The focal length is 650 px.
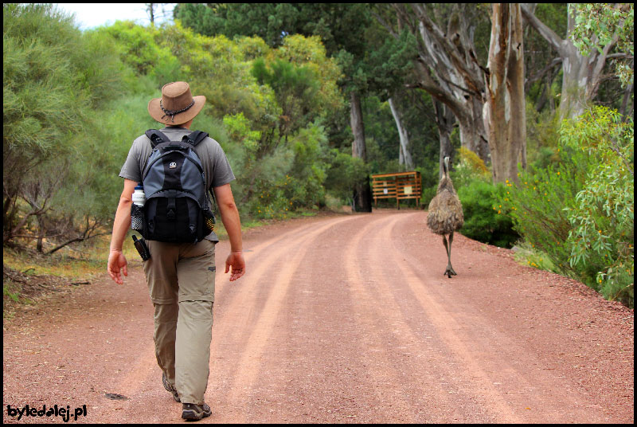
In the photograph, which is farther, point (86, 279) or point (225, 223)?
point (86, 279)

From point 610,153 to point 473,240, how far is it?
10.6m

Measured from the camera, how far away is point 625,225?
8.80m

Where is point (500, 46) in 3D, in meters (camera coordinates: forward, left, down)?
(19.00, -5.28, -4.84)

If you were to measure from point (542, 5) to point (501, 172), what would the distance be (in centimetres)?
1948

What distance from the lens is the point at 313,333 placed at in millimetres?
7379

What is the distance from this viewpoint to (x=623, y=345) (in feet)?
22.0

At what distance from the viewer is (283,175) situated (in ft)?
93.0

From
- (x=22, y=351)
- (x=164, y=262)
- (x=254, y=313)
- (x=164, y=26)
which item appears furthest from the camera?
(x=164, y=26)

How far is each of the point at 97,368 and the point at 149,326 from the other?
2162mm

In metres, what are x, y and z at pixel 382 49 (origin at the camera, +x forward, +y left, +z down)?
(35.59, -3.49, -8.90)

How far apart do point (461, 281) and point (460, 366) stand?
5543 mm

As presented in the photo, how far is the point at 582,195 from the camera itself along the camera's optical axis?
27.9 feet

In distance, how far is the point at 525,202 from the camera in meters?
13.0

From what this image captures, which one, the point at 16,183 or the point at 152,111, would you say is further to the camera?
the point at 16,183

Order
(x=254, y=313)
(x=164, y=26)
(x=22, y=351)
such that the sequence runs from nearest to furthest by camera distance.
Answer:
(x=22, y=351)
(x=254, y=313)
(x=164, y=26)

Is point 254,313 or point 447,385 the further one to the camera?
point 254,313

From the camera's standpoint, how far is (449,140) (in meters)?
45.0

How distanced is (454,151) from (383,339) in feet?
149

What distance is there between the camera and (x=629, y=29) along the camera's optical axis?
9367 mm

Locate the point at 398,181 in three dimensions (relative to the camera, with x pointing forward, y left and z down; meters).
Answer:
(46.03, -5.63, -2.27)

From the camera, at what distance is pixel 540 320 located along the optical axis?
803 centimetres

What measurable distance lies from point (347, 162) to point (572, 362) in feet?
113
